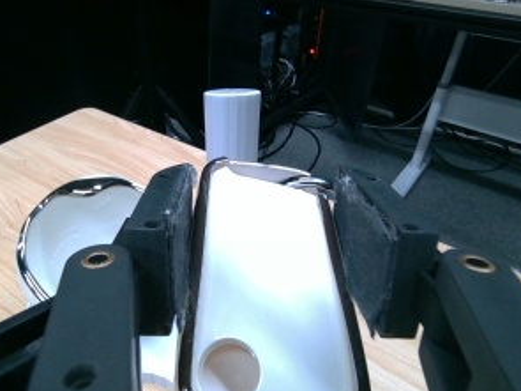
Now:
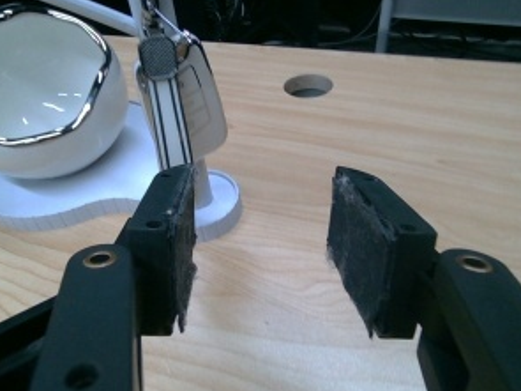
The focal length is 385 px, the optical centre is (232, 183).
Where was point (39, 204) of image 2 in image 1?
hidden
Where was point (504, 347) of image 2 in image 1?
on the gripper
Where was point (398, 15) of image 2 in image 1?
[444, 119]
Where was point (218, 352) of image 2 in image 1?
out of view
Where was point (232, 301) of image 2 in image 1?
out of view
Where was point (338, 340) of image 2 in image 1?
out of view
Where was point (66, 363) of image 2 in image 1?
on the gripper
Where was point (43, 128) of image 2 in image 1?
hidden
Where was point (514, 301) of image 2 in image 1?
on the gripper
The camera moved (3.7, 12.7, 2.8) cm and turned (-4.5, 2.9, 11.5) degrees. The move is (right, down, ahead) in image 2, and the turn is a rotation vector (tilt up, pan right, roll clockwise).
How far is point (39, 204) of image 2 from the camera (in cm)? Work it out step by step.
In image 1: hidden, so can't triangulate
Depth ≈ 29.1 cm
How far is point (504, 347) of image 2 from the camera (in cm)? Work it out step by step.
In image 1: it moves with the camera, so can't triangulate
Depth ≈ 5.1 cm
